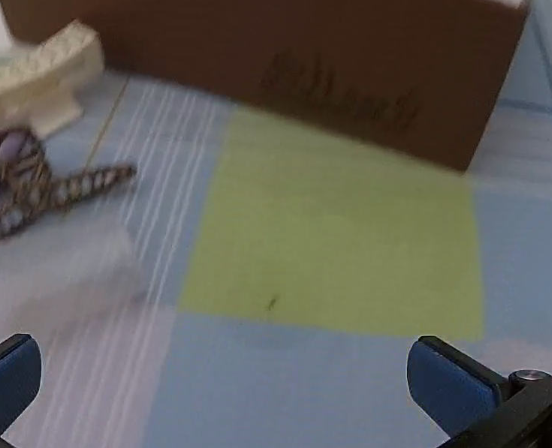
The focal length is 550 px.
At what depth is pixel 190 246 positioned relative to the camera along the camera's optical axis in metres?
0.29

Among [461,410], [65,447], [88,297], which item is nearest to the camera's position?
[461,410]

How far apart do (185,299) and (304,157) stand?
0.11 m

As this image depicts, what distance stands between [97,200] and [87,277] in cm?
5.0

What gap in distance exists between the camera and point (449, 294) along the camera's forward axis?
10.88 inches

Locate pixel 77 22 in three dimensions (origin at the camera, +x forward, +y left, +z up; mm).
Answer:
(344, 132, 135)

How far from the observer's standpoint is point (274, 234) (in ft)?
0.97

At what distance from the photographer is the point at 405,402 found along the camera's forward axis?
243 mm

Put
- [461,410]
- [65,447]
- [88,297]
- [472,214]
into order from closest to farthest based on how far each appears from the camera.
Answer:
1. [461,410]
2. [65,447]
3. [88,297]
4. [472,214]

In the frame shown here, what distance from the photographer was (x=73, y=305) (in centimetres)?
26.6

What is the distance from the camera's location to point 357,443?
0.760 feet

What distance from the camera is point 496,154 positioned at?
332 millimetres

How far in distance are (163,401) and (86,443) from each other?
0.04m

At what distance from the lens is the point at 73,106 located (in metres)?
0.34

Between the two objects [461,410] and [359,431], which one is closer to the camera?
[461,410]

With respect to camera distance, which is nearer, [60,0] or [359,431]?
[359,431]

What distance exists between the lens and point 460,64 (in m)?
0.26

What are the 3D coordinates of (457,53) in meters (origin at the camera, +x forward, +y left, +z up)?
(0.257, -0.090, 0.082)

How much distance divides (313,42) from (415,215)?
10.9cm

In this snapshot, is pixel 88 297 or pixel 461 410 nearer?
pixel 461 410

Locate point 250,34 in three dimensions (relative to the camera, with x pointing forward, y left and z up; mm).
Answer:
(300, 13, 105)

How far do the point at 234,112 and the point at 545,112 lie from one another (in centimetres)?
21.6

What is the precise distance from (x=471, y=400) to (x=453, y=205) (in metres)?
0.22
